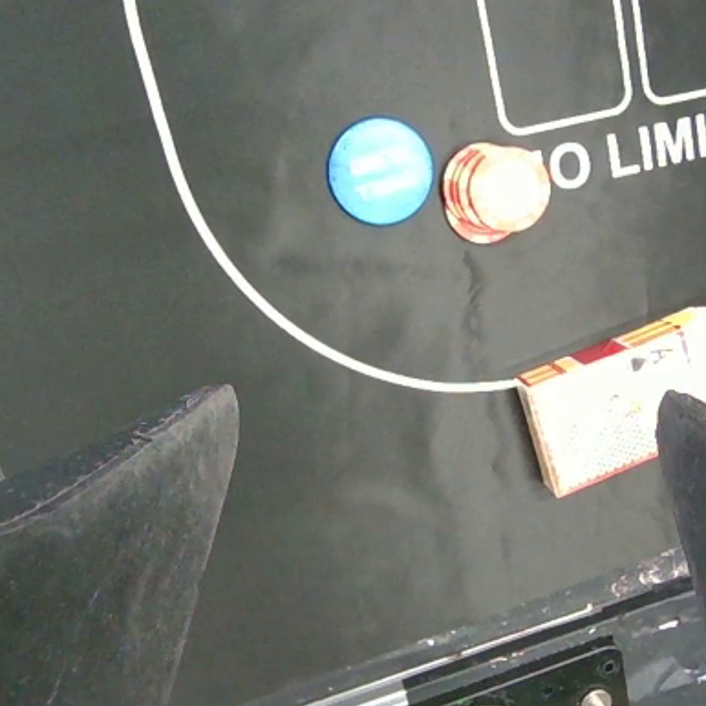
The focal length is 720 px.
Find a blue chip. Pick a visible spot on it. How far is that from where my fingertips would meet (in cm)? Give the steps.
Where the fingertips would meet: at (445, 406), depth: about 14.9 cm
Blue chip: at (381, 161), depth: about 33.3 cm
Forward = object depth - fingertip depth = 33.3 - 14.9 = 18.4 cm
Right of the fingertips: about -3.2 cm
Down from the fingertips: about -9.1 cm
Straight-line distance = sqrt(forward^2 + right^2 + down^2) = sqrt(18.4^2 + (-3.2)^2 + (-9.1)^2) = 20.8 cm
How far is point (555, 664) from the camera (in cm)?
42.4
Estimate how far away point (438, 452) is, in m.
0.38
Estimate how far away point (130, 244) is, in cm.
31.6
